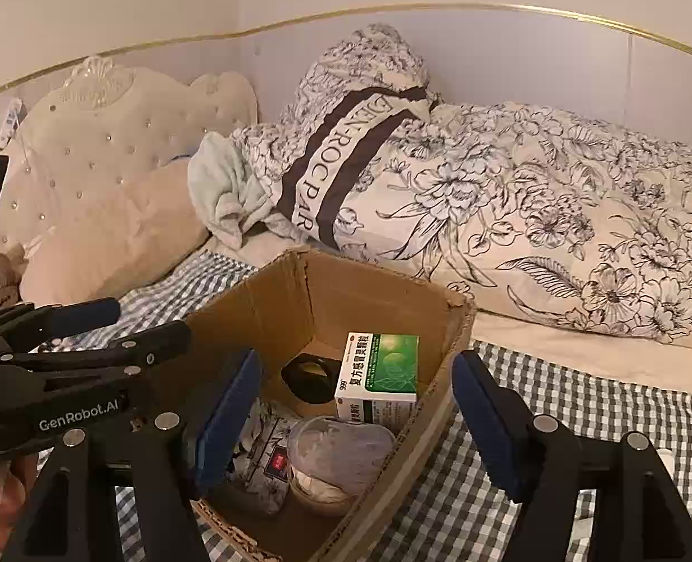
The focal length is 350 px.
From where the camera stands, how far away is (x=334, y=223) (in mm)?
553

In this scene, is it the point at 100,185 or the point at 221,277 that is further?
the point at 100,185

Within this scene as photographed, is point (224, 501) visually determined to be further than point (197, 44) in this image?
No

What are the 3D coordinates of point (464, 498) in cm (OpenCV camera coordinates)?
(11.6, 22.0, 28.3)

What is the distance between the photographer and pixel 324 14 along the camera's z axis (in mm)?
1135

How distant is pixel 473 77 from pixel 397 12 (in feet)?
1.255

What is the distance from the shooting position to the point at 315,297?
1.442 feet

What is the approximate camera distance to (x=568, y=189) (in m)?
0.473

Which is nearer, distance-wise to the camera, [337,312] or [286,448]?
[286,448]

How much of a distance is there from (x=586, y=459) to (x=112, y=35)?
1717 mm

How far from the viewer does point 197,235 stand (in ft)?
2.343

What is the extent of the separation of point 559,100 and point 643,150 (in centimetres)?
47.4

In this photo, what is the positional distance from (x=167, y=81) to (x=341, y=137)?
3.804ft

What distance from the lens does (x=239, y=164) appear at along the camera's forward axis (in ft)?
2.435

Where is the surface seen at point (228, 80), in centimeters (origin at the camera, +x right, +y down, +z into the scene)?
(-58.5, -96.9, 142.6)

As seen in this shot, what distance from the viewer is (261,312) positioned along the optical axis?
39.0 cm

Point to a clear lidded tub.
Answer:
(337,453)

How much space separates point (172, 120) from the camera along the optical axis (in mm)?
1221
